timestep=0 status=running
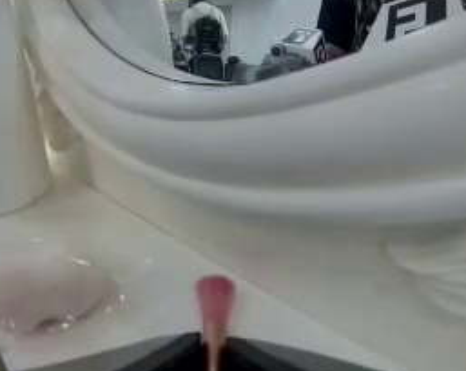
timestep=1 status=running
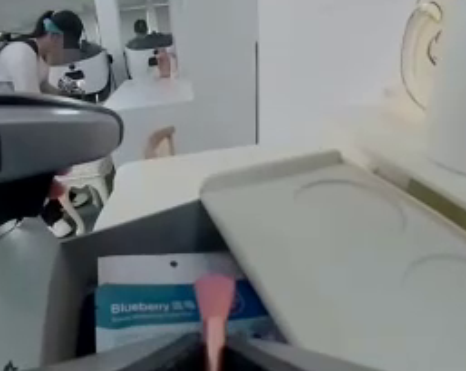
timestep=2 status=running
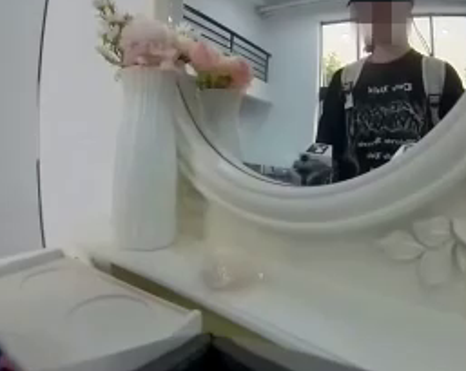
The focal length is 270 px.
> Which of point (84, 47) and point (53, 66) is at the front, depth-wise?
point (84, 47)
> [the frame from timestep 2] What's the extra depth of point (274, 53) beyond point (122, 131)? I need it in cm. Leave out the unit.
450.7
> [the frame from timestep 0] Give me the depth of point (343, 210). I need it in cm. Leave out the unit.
7.9
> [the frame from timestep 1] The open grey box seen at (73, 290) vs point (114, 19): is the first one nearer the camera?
yep
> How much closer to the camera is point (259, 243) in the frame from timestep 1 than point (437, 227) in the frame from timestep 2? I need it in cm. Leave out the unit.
5.5
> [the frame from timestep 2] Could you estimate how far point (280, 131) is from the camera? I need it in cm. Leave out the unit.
492.5
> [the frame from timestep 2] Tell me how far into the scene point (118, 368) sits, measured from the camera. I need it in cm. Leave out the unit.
7.1
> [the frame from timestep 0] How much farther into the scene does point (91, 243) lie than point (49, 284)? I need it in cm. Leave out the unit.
6.2
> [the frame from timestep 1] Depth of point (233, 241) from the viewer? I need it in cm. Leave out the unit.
16.5
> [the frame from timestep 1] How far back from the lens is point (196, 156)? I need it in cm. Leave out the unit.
47.9
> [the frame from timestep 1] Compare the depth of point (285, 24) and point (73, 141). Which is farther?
point (285, 24)
